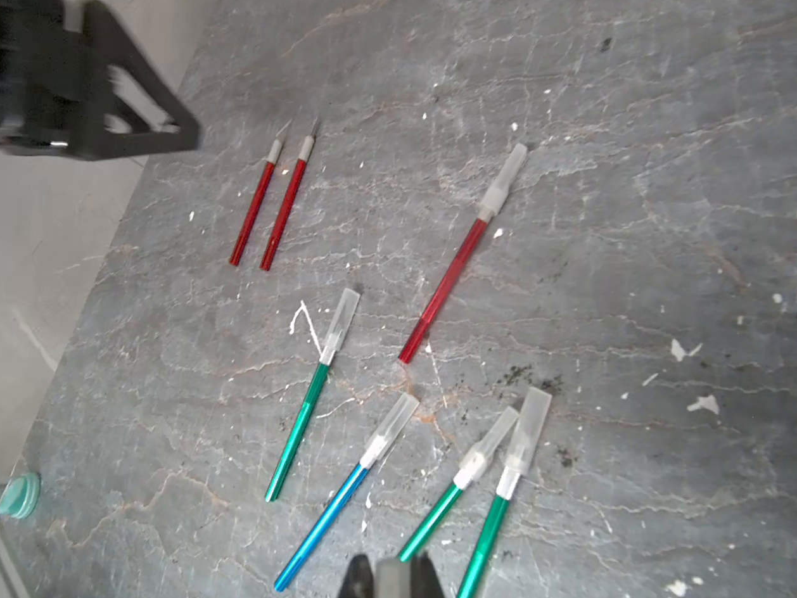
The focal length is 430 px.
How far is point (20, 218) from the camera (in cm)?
50.9
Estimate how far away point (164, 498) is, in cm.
34.7
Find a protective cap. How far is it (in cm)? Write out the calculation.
Pixel: (348, 304)
Endpoints: (324, 363), (353, 290)
Size in the image = sqrt((353 - 324)^2 + (363 - 290)^2) = 79 px
True size: about 5.1 cm
Distance = focal length * true size / size in the image = 430 * 5.1 / 79 = 27.8 cm
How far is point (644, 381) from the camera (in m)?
0.200
